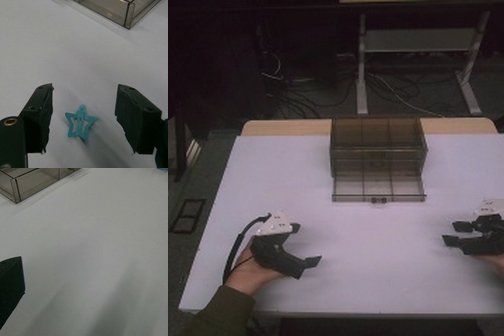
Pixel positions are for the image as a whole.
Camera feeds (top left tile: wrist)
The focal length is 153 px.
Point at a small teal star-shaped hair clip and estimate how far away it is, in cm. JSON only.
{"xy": [81, 122], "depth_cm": 12.5}
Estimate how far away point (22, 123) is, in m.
0.065
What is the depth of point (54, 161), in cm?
11.4
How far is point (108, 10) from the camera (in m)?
0.171
